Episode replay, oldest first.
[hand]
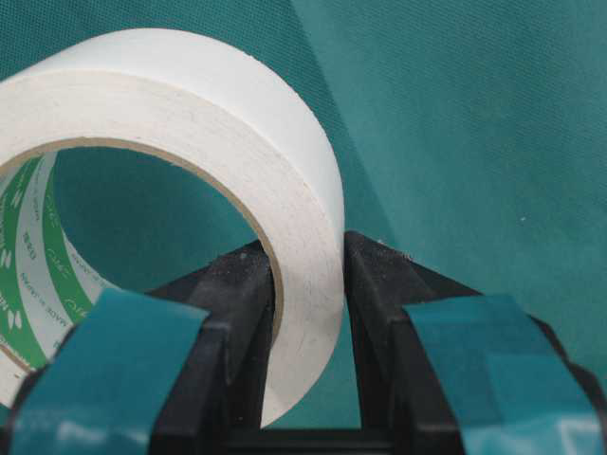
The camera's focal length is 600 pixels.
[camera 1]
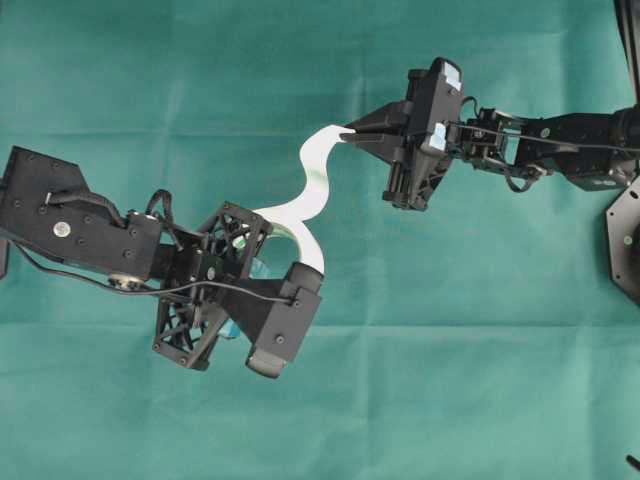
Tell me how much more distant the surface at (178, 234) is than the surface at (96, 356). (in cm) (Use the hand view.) 19.1 centimetres
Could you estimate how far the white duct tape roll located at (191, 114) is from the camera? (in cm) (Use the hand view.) 11.6 centimetres
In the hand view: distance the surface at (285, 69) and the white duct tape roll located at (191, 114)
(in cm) 14.7 centimetres
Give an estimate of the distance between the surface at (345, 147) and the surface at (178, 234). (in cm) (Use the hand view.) 8.3 centimetres
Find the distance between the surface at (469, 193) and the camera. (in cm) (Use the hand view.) 26.0 centimetres
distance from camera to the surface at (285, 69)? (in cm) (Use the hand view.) 25.5 centimetres
